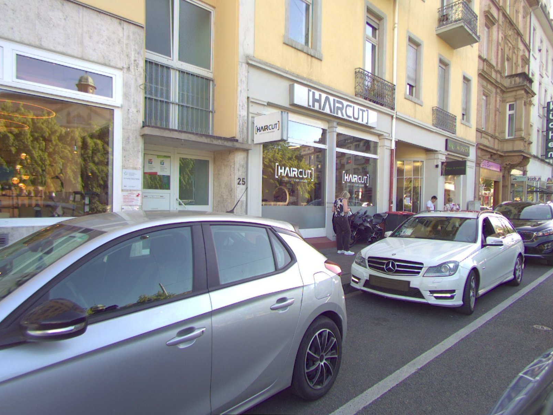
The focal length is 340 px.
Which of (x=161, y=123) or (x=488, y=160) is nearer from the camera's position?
(x=161, y=123)

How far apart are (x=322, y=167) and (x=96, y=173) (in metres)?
6.28

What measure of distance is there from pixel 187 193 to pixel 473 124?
52.0ft

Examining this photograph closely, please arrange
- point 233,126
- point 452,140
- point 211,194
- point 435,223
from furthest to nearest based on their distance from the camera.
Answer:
point 452,140 > point 211,194 > point 233,126 > point 435,223

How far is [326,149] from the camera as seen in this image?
1039 centimetres

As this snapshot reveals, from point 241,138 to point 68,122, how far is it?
499 centimetres

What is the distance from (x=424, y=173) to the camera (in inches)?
633

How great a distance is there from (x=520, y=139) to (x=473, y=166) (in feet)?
18.4

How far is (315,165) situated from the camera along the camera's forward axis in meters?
10.2

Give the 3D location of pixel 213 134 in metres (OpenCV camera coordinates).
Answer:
(-1.52, -1.71, 8.17)

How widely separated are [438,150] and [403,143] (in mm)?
1478

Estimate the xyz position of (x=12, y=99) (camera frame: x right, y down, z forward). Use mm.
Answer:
(-4424, -1747, 5450)

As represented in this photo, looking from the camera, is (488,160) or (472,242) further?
(488,160)

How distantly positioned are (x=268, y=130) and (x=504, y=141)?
20.5 meters

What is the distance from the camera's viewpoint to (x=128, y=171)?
19.6ft

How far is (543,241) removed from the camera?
910cm

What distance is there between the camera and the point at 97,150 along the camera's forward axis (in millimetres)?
7042

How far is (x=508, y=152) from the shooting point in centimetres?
2193

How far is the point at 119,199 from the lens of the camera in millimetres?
5870

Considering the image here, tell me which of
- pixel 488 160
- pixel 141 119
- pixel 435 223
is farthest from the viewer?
pixel 488 160

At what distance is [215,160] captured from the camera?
8.19 m

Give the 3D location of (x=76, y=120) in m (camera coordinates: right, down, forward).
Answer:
(-5.01, -2.08, 8.25)

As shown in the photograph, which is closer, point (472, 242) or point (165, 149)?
point (472, 242)
